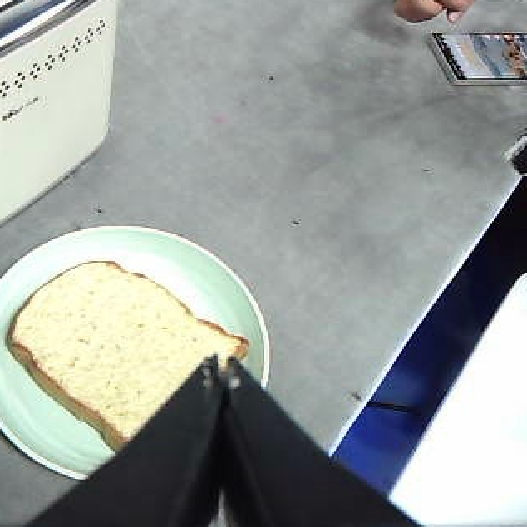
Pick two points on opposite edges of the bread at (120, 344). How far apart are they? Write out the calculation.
Real size: about 11.1 cm
Edges: (67, 406), (167, 291)
Size in the image = sqrt((167 - 67)^2 + (406 - 291)^2) = 152 px
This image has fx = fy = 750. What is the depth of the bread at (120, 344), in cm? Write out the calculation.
Depth = focal length * real size / size in the image = 750 * 11.1 / 152 = 54.8 cm
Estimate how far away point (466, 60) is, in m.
0.82
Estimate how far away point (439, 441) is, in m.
0.53
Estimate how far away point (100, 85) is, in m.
0.57
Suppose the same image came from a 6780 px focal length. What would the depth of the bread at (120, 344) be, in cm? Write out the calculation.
Depth = focal length * real size / size in the image = 6780 * 11.1 / 152 = 495.1 cm
